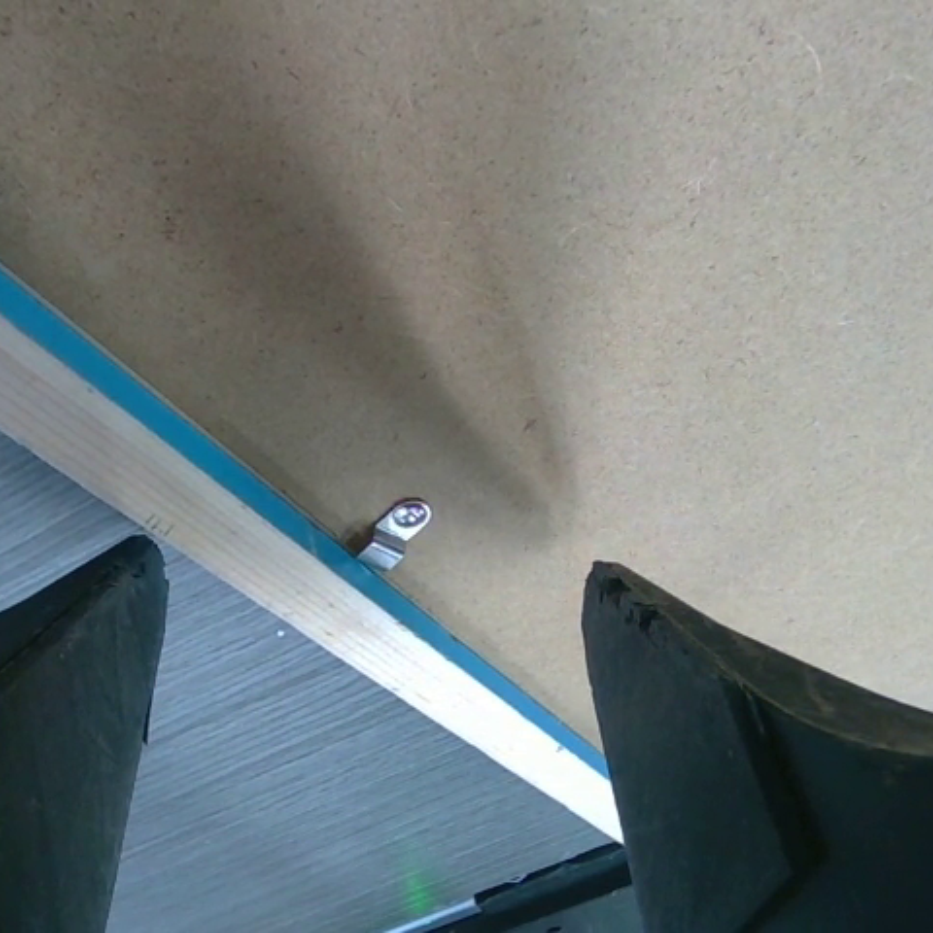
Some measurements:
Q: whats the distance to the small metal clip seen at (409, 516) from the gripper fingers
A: 1.7 cm.
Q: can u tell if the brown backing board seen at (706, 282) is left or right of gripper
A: Right.
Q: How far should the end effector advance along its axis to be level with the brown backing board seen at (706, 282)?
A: 2.8 cm.
